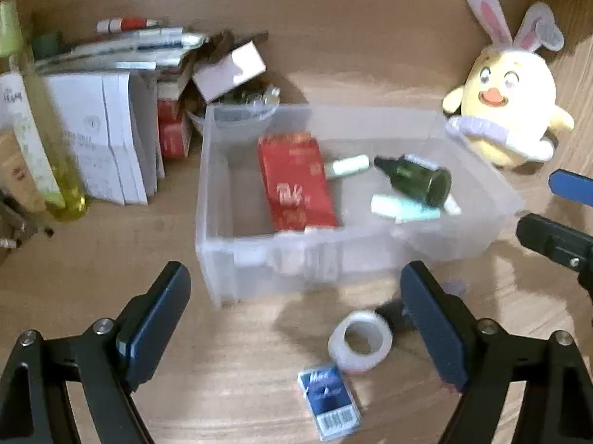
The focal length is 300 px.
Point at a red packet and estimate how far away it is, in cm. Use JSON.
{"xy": [296, 181], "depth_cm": 26.3}
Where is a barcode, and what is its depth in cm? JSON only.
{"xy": [338, 421], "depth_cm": 13.7}
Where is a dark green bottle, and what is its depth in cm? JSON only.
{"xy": [416, 179], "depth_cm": 27.0}
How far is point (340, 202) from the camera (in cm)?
29.5
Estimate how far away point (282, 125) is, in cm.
29.2
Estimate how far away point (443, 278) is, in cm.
23.3
